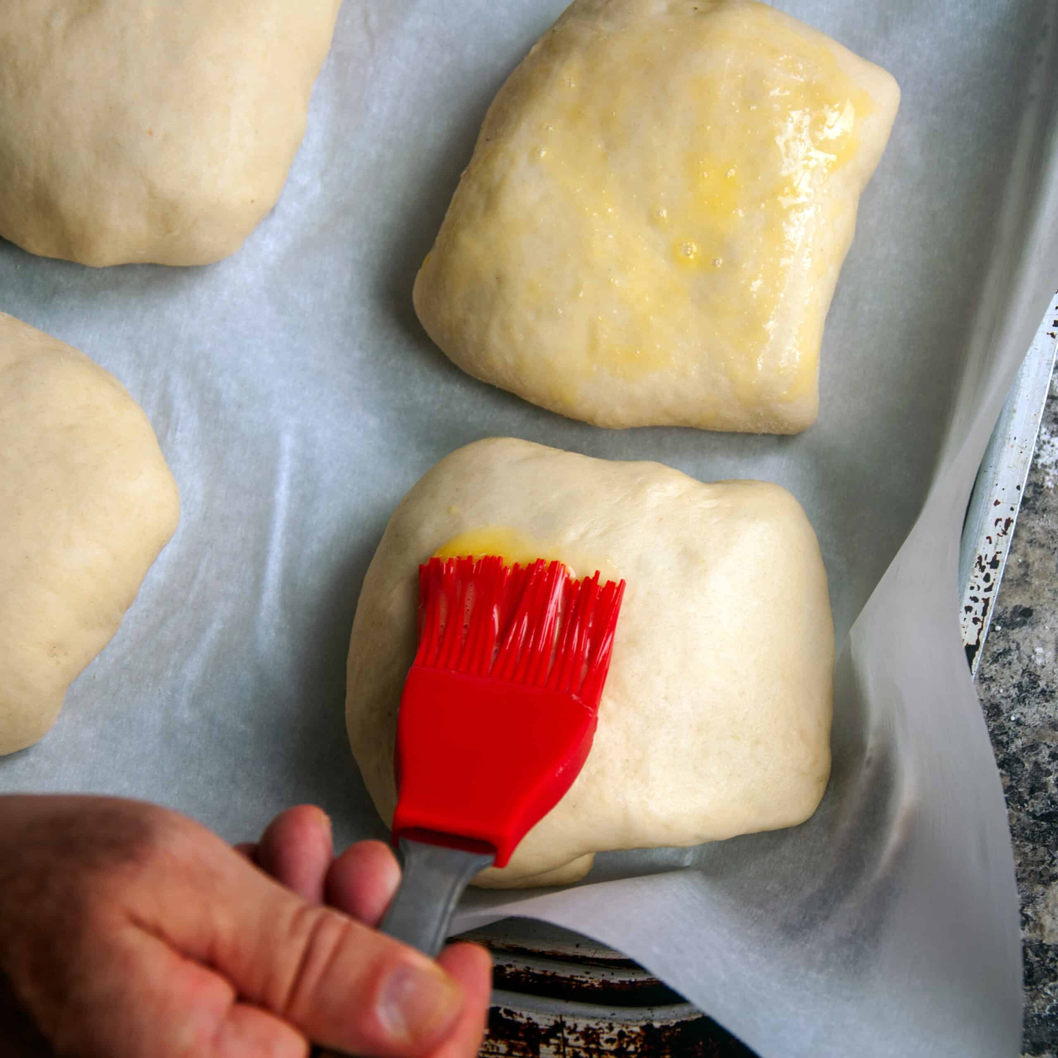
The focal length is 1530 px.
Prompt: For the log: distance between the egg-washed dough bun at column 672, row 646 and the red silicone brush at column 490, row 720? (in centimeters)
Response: 4.8

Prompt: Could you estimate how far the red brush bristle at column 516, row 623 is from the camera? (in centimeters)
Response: 32.5

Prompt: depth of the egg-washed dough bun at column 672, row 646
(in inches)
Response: 13.3

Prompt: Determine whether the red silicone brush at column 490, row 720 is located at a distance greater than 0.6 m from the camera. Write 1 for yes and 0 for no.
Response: 0

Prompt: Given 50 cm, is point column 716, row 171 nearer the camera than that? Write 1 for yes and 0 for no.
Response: 1

